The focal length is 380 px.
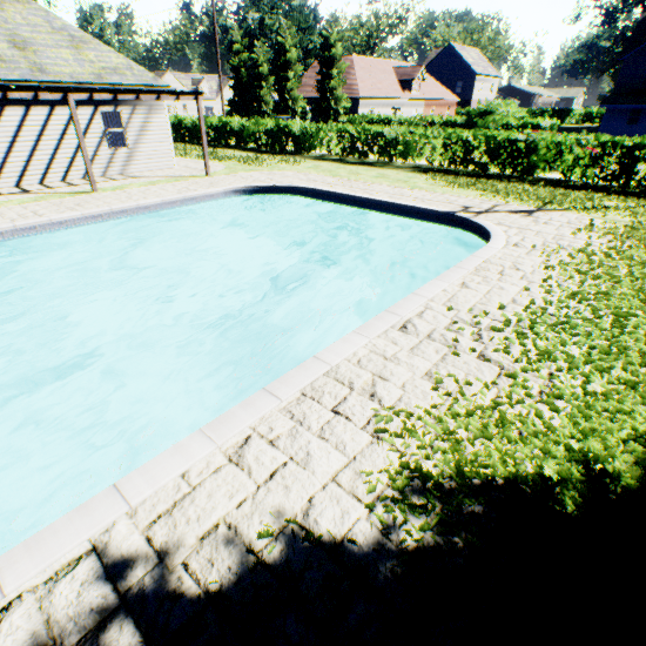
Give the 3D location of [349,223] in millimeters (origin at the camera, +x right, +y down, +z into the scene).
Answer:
(950, -3655, 13853)

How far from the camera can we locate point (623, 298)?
20.8 feet

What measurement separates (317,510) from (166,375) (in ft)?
21.4

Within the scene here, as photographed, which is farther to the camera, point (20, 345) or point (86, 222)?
point (86, 222)

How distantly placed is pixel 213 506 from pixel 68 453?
4.92 meters

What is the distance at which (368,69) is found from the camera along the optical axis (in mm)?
45667

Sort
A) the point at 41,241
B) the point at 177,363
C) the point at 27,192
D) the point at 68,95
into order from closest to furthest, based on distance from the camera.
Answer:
the point at 177,363
the point at 41,241
the point at 68,95
the point at 27,192

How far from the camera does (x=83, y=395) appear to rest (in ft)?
25.3

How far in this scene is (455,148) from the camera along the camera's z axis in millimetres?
18539

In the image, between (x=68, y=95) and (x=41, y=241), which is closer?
(x=41, y=241)

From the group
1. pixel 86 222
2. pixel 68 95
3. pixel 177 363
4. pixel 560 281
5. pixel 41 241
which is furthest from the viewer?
pixel 68 95

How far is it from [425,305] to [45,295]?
35.4 ft

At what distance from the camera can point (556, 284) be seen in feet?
22.2

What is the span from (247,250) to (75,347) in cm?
806

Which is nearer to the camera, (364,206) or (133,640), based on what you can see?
(133,640)

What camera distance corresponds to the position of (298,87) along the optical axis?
44.5 m

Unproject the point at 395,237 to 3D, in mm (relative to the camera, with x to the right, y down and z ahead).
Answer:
(2429, -2894, 12826)

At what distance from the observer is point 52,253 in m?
10.5

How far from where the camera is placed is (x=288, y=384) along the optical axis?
14.0 ft

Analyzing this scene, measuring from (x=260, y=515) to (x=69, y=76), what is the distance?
18.0 metres

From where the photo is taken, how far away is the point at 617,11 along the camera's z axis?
234 feet

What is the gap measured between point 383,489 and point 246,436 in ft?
4.50

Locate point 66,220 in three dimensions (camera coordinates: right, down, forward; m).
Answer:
(-7.32, -2.93, 10.48)
